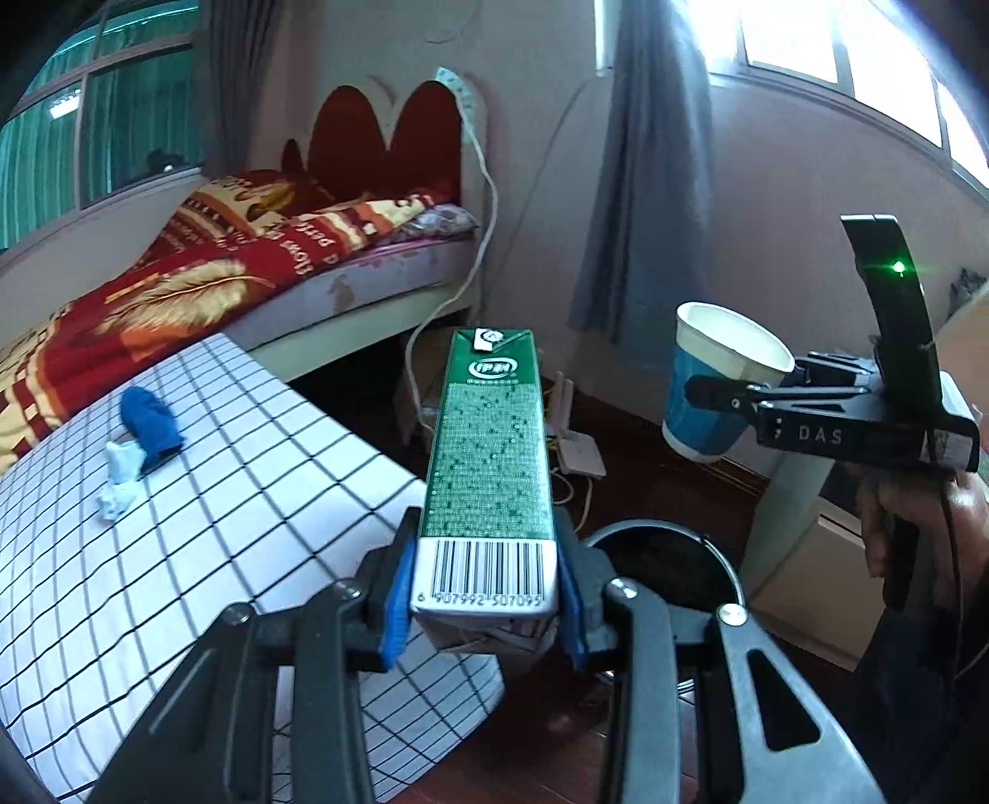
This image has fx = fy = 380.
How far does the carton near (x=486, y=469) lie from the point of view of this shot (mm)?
approximately 113 mm
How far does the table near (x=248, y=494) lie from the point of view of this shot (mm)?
approximately 228 mm
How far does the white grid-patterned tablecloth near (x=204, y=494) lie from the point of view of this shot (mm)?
approximately 225 mm
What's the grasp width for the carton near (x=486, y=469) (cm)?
approximately 3.7 cm
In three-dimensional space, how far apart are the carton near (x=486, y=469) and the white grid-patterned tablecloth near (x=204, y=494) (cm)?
approximately 24.3 cm
